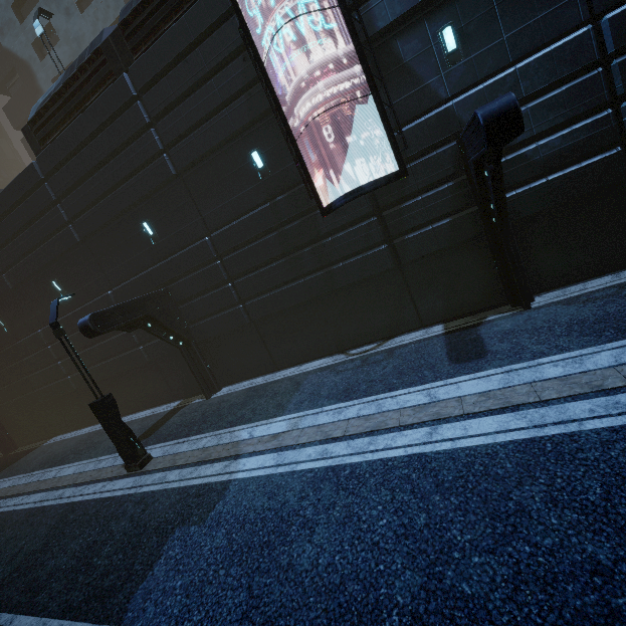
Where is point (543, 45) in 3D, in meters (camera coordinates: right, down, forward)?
(5.65, -6.56, 7.84)

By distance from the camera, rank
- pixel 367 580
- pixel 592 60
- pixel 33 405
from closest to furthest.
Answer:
pixel 367 580
pixel 592 60
pixel 33 405

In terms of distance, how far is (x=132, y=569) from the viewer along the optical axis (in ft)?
19.5

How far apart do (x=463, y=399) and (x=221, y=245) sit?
9.46 metres

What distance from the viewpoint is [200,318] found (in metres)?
13.4

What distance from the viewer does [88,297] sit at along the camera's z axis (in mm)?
15248

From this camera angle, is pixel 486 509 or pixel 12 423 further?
pixel 12 423

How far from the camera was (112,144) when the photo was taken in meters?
12.0

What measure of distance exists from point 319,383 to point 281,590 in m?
6.14

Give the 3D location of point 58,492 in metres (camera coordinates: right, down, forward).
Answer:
(-8.66, 6.13, 11.03)

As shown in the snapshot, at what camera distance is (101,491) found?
962cm

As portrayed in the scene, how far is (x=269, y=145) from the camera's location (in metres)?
10.4

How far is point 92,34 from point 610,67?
113 ft

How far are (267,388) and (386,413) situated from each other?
19.1 feet

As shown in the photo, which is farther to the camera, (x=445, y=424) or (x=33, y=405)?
(x=33, y=405)

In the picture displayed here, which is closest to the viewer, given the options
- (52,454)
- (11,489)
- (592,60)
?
(592,60)

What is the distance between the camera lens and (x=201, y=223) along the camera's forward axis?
1214 cm

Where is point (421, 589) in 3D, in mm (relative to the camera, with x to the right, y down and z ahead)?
(1223, 3114, 3618)

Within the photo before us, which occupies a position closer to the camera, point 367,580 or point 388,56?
point 367,580

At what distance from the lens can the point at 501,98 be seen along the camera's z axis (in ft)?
17.6

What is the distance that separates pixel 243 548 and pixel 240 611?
3.32 feet

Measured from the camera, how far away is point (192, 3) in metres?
9.93

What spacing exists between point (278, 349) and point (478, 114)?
9.81 m
